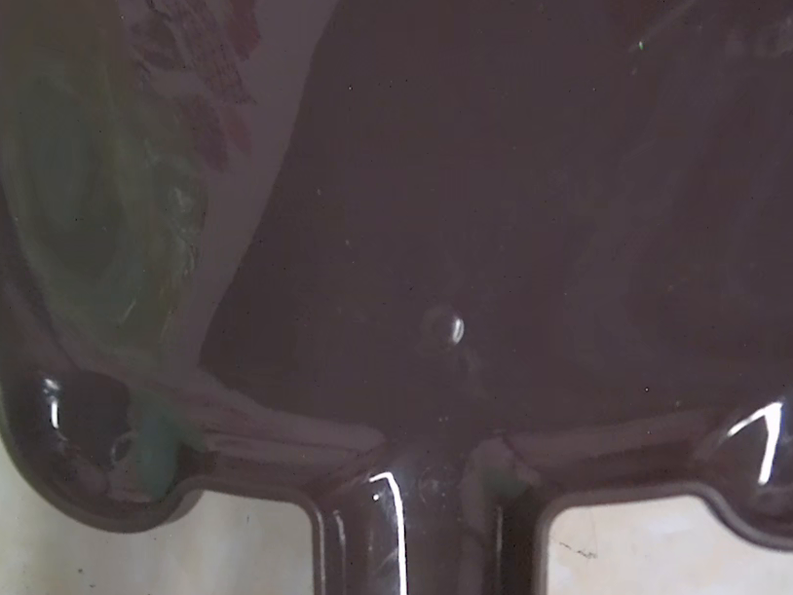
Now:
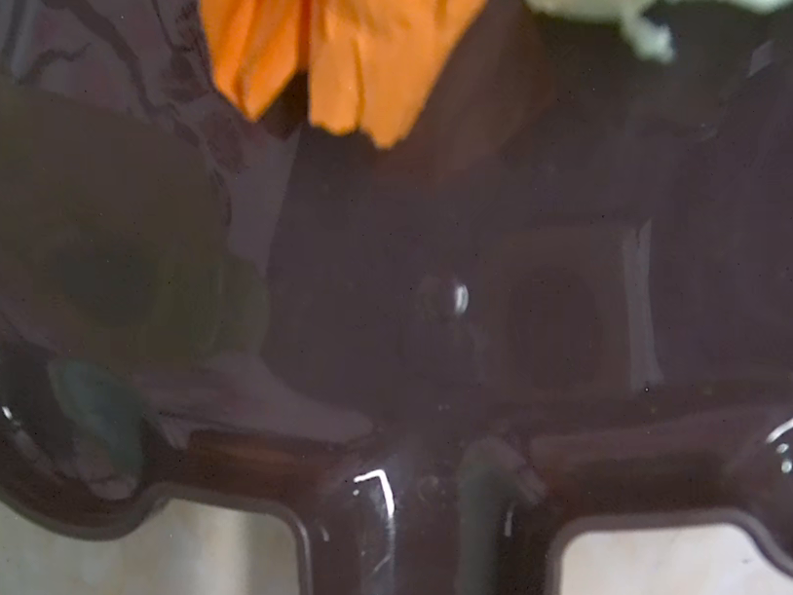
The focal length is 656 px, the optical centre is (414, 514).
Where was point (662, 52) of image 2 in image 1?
out of view
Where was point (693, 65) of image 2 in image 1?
out of view
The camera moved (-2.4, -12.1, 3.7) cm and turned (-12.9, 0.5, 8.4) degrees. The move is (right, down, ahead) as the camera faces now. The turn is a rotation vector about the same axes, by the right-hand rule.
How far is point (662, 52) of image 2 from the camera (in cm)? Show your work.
Same point in image 1: out of view, so can't triangulate
Depth by eye ≈ 7.3 cm
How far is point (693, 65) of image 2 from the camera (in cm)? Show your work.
Same point in image 1: out of view, so can't triangulate
Depth by eye ≈ 7.3 cm
